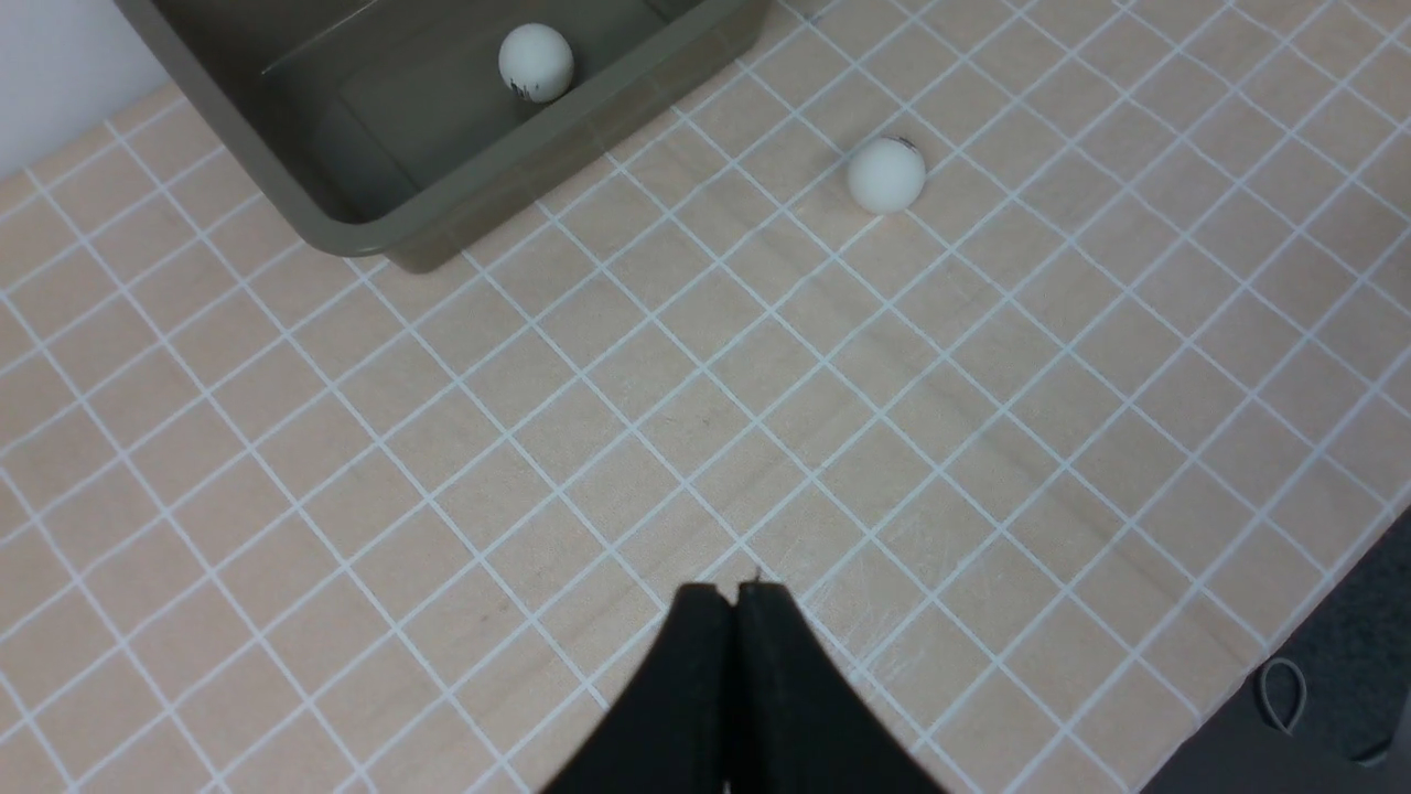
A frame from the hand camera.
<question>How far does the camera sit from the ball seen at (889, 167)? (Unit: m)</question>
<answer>About 0.501 meters</answer>
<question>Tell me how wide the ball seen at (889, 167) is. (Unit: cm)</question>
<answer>About 3.9 centimeters</answer>
